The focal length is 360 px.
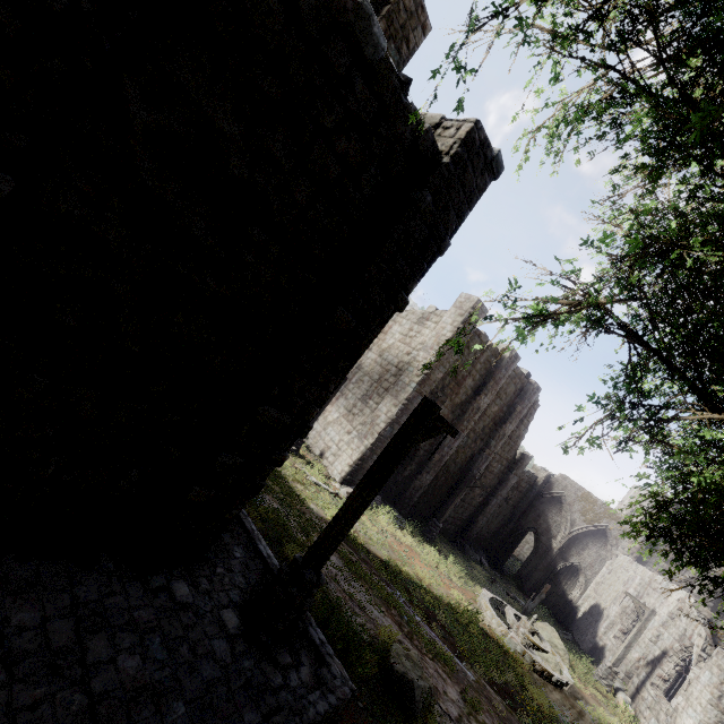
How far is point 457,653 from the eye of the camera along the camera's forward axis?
11.2 m

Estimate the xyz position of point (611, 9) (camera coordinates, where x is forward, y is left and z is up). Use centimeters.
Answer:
(299, -206, 291)

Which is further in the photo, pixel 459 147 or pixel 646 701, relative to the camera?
pixel 646 701

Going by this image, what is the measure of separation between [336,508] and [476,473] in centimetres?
1325

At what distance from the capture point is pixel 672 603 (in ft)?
66.1

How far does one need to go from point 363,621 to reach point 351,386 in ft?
47.6

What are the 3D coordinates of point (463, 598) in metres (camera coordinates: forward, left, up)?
(15.74, -4.40, -10.31)

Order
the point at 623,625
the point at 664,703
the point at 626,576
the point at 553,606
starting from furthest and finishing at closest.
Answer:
1. the point at 553,606
2. the point at 626,576
3. the point at 623,625
4. the point at 664,703

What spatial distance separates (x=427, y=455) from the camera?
73.2 feet

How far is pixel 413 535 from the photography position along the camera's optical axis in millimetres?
20047

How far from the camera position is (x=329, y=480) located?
1847 centimetres

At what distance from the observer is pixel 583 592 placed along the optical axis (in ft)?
96.3

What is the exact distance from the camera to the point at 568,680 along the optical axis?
1407 cm

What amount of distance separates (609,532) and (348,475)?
24671 mm

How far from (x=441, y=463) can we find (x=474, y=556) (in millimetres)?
9786

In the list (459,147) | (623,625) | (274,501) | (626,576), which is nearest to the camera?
(459,147)

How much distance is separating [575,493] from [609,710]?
17.2m

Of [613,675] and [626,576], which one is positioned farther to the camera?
[626,576]

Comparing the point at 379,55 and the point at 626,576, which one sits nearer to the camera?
the point at 379,55

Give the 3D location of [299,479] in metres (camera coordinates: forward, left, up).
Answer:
(15.78, 2.74, -5.10)

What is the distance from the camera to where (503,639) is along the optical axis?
561 inches

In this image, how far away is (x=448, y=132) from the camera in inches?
240

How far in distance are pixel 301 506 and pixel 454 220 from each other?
11.1 meters
